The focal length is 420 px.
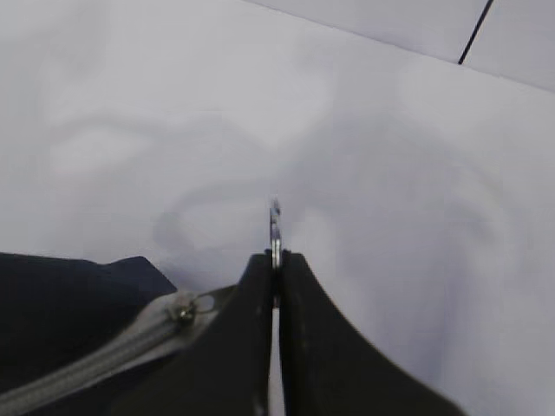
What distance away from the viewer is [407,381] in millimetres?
64

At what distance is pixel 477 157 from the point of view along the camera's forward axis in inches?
12.81

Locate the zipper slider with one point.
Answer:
[183, 310]

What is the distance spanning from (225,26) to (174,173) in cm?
15.8

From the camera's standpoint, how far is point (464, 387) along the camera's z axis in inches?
9.98

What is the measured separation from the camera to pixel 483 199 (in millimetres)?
309

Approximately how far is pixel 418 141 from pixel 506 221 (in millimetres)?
85

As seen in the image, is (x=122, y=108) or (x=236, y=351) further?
(x=122, y=108)

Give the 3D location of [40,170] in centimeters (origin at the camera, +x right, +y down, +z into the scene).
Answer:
(-18.4, -1.7, 33.0)

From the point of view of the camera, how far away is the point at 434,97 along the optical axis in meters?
0.352

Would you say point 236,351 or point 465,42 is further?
point 465,42

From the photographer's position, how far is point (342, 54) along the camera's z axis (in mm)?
376

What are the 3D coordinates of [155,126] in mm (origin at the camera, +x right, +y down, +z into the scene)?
(-101, -53, 347)

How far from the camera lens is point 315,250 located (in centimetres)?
29.6

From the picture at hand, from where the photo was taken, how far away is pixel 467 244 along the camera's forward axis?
0.294m

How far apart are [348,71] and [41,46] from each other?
279 mm

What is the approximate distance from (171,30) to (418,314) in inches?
12.57

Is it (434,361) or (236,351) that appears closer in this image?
(236,351)
